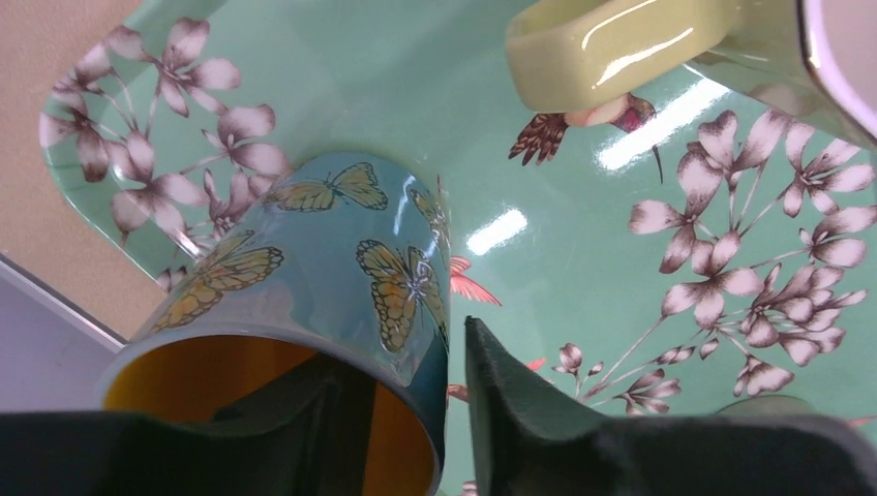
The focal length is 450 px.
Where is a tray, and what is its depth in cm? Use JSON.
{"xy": [671, 319], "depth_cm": 23.1}
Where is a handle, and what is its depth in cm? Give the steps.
Pixel: (588, 47)
Opposite edges: (507, 56), (694, 56)
Size in the image = 694 − 507 = 187 px
Physical size ≈ 3.2 cm
Distance = focal length × physical size / size in the image = 450 × 3.2 / 187 = 7.7 cm
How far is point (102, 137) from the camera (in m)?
0.185
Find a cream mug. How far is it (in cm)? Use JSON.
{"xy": [787, 51], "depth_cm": 6.4}
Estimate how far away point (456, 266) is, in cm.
21.5
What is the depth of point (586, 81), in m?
0.075
